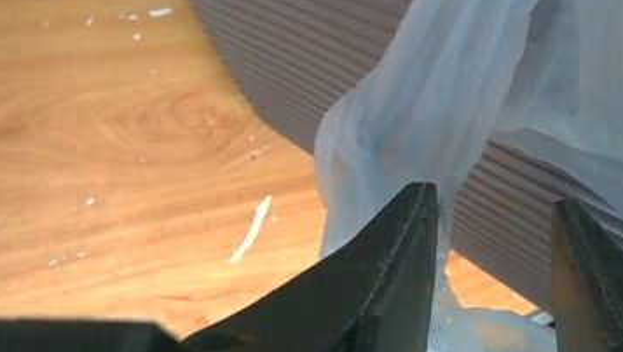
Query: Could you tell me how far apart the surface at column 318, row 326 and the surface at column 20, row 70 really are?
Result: 24.4 centimeters
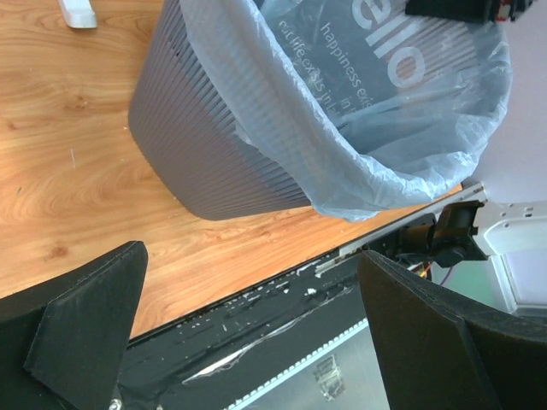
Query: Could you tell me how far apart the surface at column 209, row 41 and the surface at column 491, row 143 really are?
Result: 79.8 centimeters
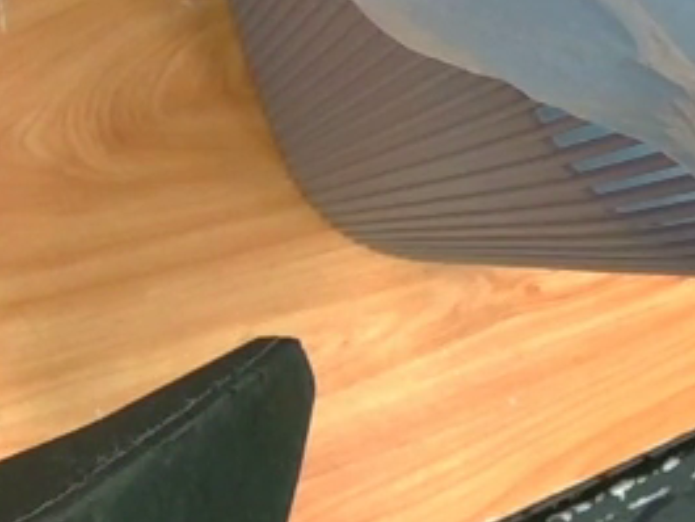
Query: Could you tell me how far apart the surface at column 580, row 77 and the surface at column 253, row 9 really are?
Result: 25.3 centimeters
